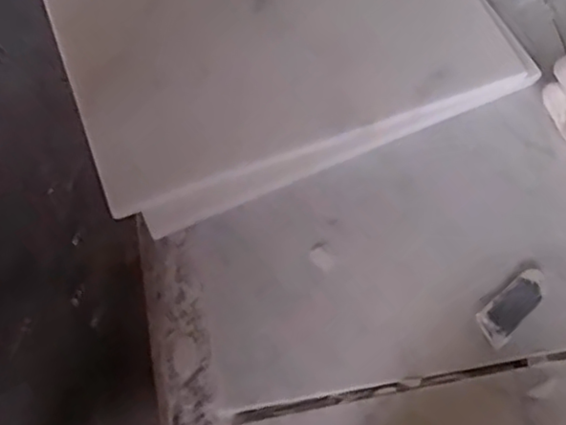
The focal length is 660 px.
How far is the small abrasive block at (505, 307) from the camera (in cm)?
42.4
